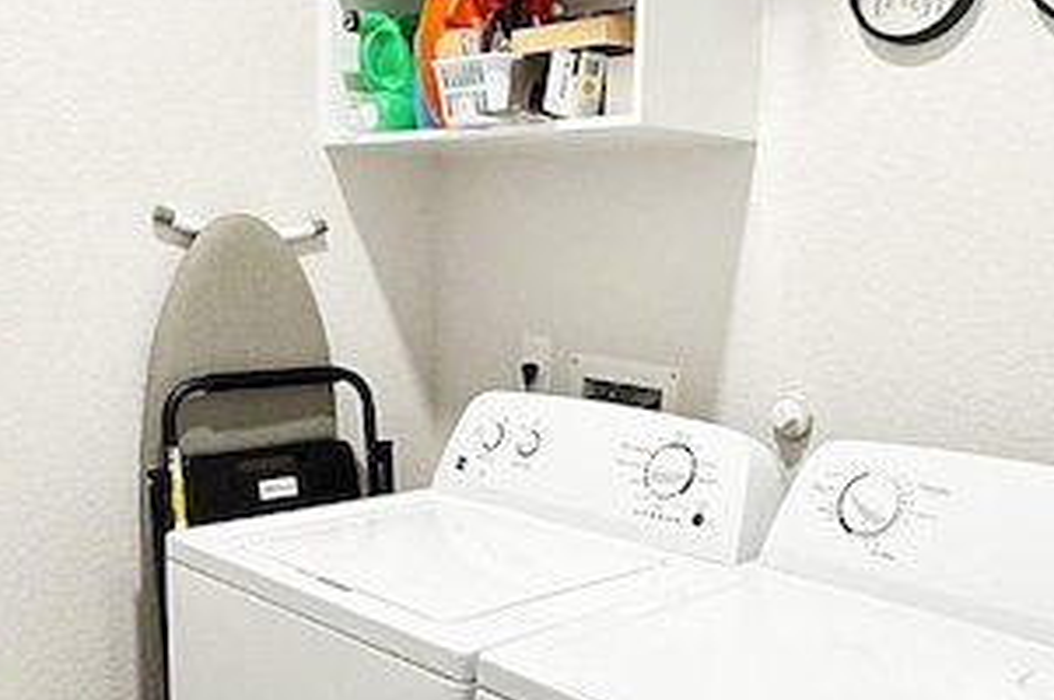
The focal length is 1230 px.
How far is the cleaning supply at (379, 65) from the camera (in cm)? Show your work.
Opposite edges: (376, 12), (387, 132)
True size ≈ 22.5 cm
Size in pixels = √((387 - 376)² + (132 - 12)²) = 121 px
Distance from the camera = focal length × true size / size in pixels = 1230 × 22.5 / 121 = 228.7 cm
